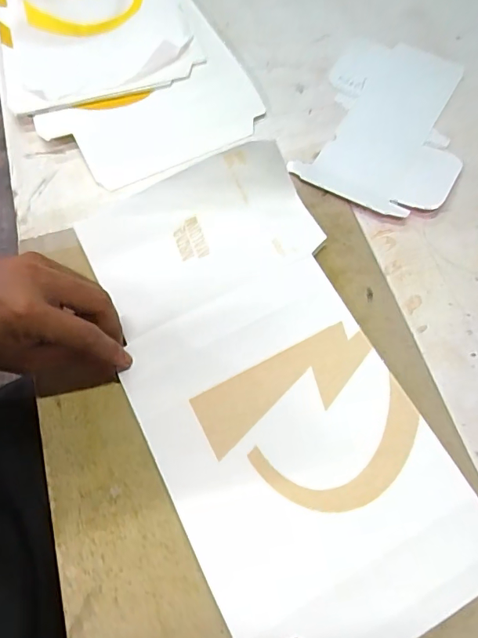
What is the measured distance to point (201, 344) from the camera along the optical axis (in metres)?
0.34

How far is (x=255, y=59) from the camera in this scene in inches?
18.36

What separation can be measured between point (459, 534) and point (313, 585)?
0.10 metres

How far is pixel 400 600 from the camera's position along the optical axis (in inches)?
10.75

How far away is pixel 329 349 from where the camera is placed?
0.34 metres

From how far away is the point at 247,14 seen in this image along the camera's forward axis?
1.621ft

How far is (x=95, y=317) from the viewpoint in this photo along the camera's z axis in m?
0.31

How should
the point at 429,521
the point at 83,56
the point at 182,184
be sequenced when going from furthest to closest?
the point at 83,56, the point at 182,184, the point at 429,521

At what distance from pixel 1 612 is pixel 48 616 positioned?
1.47 inches

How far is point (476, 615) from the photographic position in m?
0.28

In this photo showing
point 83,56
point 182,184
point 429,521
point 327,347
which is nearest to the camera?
point 429,521

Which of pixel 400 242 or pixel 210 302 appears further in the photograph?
pixel 400 242

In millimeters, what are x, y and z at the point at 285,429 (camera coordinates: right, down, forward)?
(33, 77, 313)

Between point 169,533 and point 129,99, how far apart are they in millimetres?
385

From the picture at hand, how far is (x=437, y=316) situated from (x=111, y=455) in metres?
0.27

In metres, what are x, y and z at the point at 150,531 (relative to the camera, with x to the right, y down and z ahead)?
(-0.060, 0.142, 0.300)

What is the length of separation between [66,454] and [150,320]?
0.11 m

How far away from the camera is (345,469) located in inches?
11.83

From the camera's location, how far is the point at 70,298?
0.30 m

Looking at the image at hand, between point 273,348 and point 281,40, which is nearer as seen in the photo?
point 273,348

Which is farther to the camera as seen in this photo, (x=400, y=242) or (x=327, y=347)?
(x=400, y=242)

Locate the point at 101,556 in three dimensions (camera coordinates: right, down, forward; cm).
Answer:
(-9.0, 15.5, 29.3)

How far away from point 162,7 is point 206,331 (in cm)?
36.6
